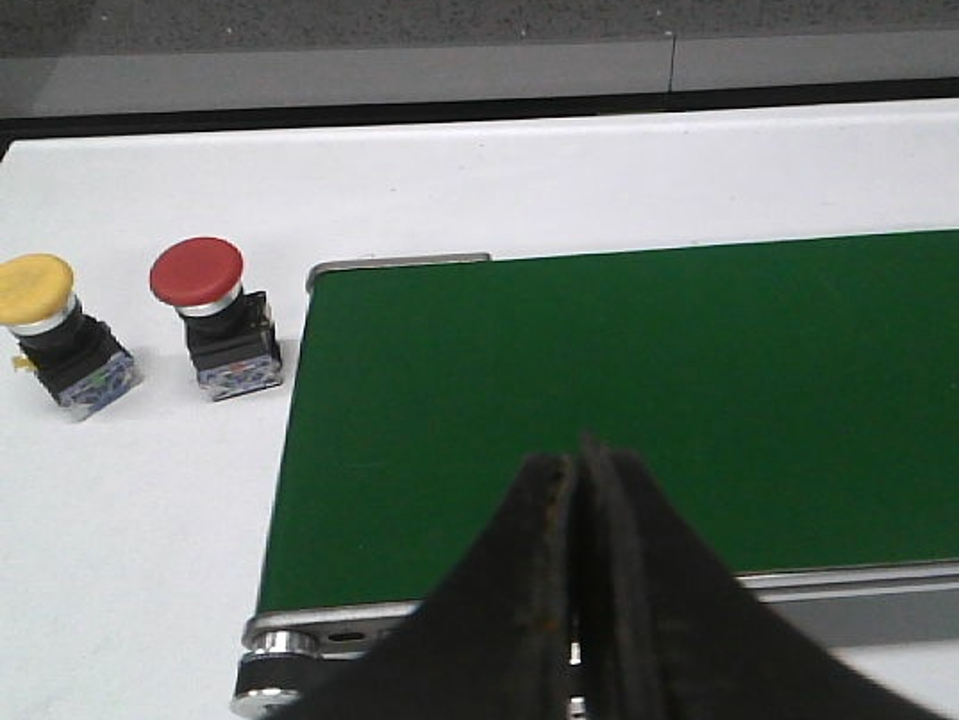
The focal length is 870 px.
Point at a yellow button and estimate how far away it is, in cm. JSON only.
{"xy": [38, 281], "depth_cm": 37.1}
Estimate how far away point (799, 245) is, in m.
0.383
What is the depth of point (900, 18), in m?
0.507
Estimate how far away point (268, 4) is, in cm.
48.5
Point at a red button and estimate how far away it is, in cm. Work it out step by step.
Location: (197, 272)
Edge pixels: (150, 272), (241, 272)
Size in pixels = 241 - 150 = 91 px
True size ≈ 3.8 cm
Distance = focal length * true size / size in pixels = 870 * 3.8 / 91 = 36.3 cm
